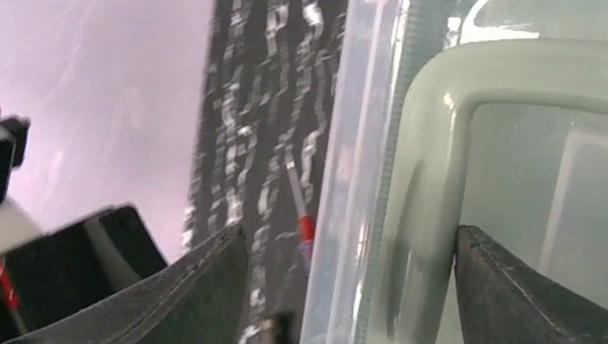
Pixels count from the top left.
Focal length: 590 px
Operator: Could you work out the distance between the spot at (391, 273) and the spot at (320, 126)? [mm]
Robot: About 373 millimeters.
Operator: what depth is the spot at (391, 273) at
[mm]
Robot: Somewhere near 154 millimeters.
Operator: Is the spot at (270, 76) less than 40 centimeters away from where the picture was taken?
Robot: No.
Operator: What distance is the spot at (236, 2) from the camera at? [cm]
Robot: Somewhere near 62.0 centimeters.
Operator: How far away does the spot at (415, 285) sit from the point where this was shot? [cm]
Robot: That's 14.9 centimeters.
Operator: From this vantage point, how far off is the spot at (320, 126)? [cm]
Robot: It's about 52.1 centimeters away.
